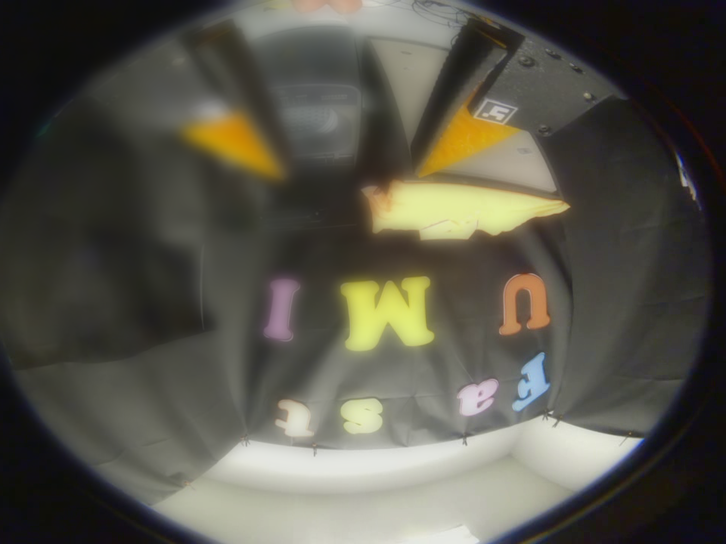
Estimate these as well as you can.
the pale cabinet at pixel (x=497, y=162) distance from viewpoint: 34.5cm
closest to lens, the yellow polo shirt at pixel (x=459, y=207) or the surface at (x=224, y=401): the yellow polo shirt at pixel (x=459, y=207)
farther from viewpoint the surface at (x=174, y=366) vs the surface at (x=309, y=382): the surface at (x=309, y=382)
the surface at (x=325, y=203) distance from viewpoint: 62.4cm
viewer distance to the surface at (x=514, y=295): 97.9cm
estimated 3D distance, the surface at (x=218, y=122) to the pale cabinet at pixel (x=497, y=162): 43.8cm
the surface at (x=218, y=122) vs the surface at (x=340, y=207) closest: the surface at (x=218, y=122)
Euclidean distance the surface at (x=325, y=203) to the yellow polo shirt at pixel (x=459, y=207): 34.7cm
